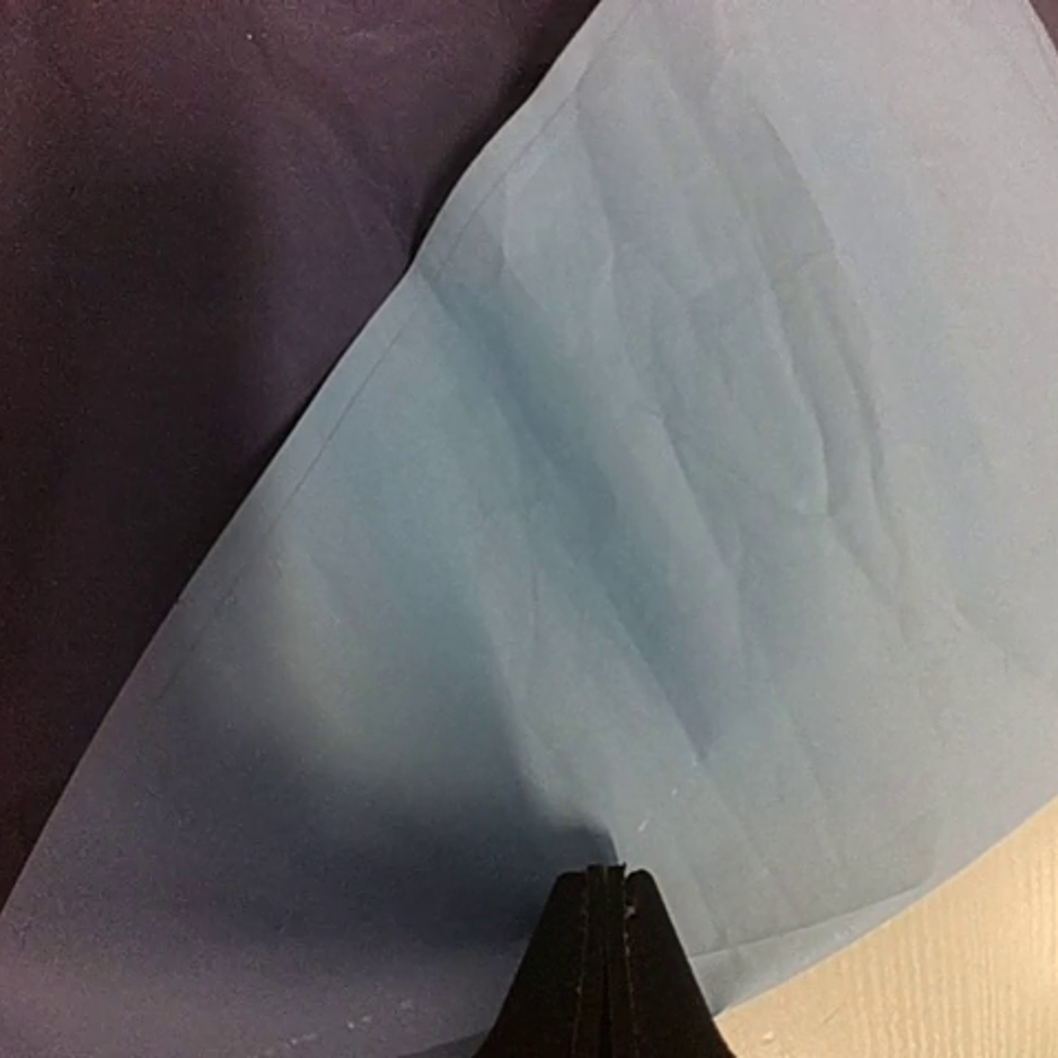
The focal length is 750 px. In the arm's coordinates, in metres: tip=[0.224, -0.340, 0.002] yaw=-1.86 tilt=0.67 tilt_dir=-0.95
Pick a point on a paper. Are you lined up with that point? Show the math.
Paper: pixel (807, 488)
Spot straight below the gripper: (607, 889)
Gap right in the picture ≈ 0.031 m
Gap up in the picture ≈ 0.056 m
Picture right, in the arm's axes = (cos(yaw), sin(yaw)) = (cos(-1.86), sin(-1.86)) = (-0.285, -0.958)
Picture up, in the arm's axes = (-sin(yaw), cos(yaw)) = (0.958, -0.285)
Move = gap right · picture right + gap up · picture up = 0.031 · (-0.285, -0.958) + 0.056 · (0.958, -0.285) = (0.045, -0.046) m
Target = tip + move = (0.224, -0.340) + (0.045, -0.046) = (0.269, -0.386) m
Distance to move = √(0.045² + (-0.046)²) = 0.064 m
Lined up (within 0.02 m)? 0.064 ≥ 0.02, so no
